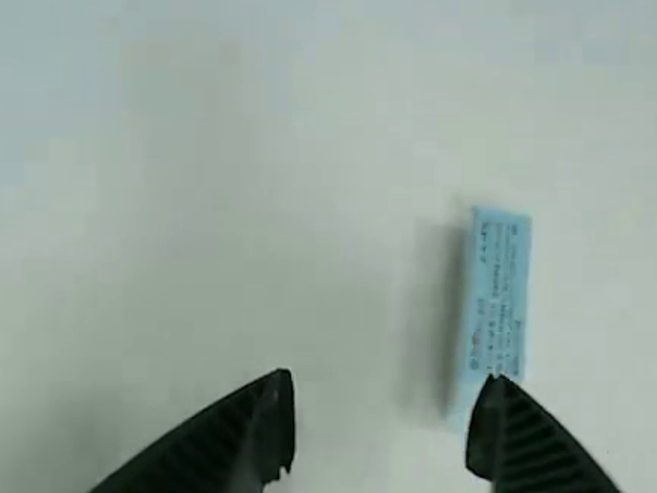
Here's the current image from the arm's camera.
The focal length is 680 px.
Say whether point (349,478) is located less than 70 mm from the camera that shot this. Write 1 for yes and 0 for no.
0

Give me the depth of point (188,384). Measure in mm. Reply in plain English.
Roughly 176 mm from the viewpoint.

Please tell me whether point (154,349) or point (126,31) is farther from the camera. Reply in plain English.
The farther one is point (126,31).

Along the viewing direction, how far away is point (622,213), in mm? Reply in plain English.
The depth is 204 mm.

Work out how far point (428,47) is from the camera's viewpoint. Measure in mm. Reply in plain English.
I'd say 229 mm.

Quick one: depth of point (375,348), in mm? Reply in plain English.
The camera is 183 mm from point (375,348).

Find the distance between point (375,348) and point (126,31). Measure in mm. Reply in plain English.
Looks like 133 mm.

